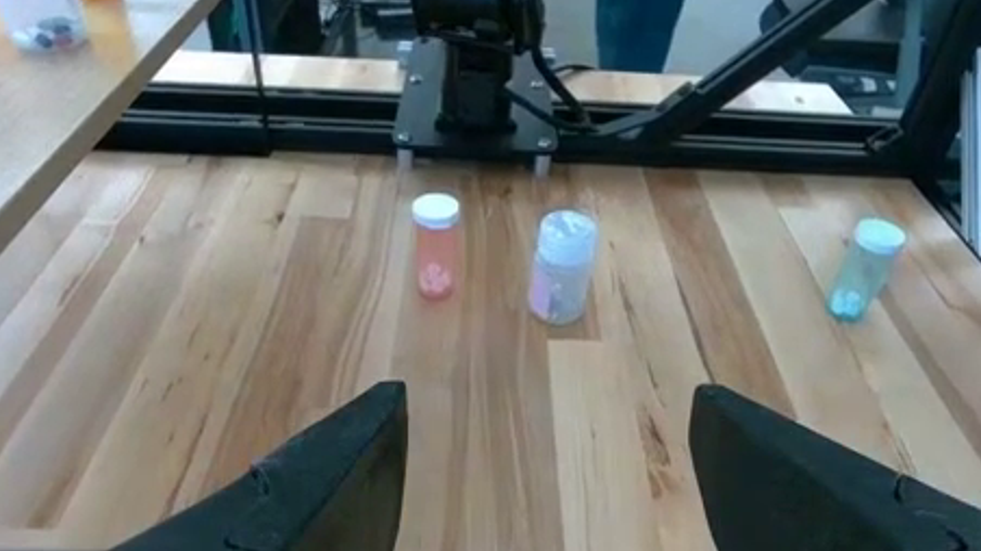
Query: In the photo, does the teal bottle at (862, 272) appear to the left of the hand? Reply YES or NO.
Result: NO
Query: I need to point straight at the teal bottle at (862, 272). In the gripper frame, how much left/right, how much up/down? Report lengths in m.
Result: right 0.204 m; down 0.072 m
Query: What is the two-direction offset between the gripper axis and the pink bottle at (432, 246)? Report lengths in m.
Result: left 0.049 m; down 0.055 m
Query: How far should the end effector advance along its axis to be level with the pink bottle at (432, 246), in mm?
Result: 293 mm
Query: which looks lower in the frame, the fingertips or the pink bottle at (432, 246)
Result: the fingertips
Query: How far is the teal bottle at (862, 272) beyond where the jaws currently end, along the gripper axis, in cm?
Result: 29.9 cm
